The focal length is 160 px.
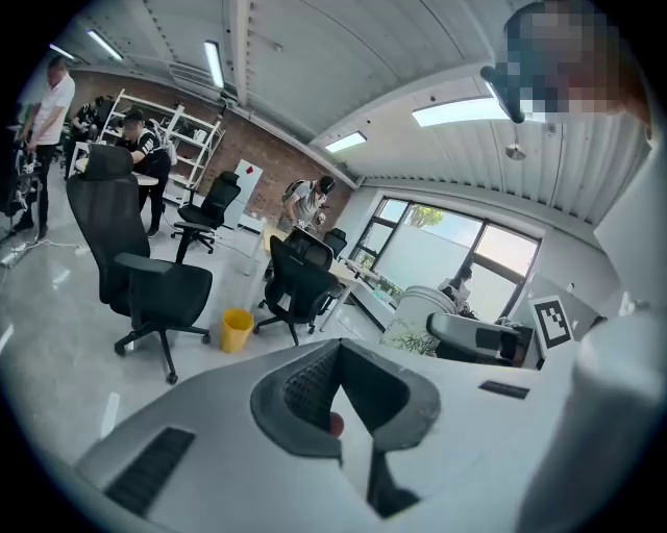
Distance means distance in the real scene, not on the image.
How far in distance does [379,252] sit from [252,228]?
3.403 metres

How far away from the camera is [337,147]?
266.9cm

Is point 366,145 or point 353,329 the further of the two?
point 366,145

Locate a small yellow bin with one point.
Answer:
[235, 329]

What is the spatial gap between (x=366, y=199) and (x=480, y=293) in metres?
3.583

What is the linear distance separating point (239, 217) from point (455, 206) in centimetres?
448.7

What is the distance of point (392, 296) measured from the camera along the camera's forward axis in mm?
3086

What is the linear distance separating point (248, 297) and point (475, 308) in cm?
299.5

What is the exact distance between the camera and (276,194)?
390.0 cm

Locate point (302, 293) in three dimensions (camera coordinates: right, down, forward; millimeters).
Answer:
(-241, 215, 1096)

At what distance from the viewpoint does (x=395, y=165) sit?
289.1 cm

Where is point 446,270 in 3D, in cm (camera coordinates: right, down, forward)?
(192.5, 12.4, 241.4)

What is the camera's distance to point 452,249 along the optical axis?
7.942 feet

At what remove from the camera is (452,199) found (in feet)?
7.520

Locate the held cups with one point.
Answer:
(417, 315)

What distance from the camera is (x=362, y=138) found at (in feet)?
6.651

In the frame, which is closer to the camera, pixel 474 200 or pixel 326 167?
pixel 474 200

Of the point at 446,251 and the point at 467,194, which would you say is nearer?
the point at 467,194

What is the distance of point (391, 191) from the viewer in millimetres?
3566
